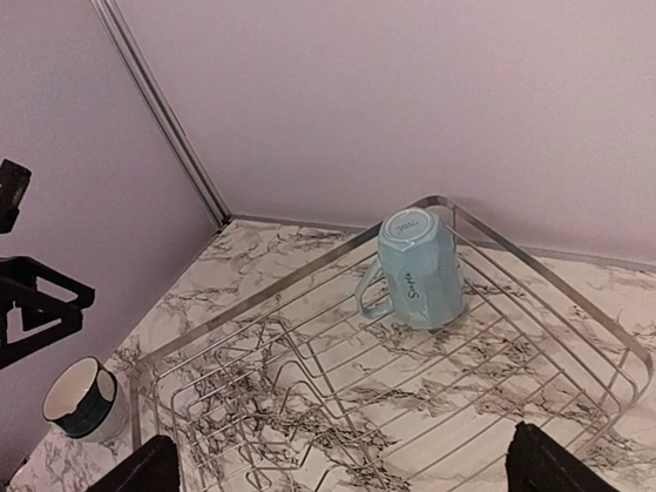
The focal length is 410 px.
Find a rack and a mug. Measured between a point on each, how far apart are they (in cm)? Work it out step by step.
Rack: pixel (320, 422), depth ≈ 40.6 cm
Mug: pixel (418, 261), depth ≈ 36.3 cm
Difference in the image plane ≈ 19.4 cm
Depth difference = 40.6 − 36.3 = 4.3 cm
Distance = √(difference in the image plane² + depth difference²) = √(19.4² + 4.3²) = 19.9 cm
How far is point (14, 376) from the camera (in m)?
0.525
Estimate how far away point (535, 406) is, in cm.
33.4
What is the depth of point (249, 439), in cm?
41.4
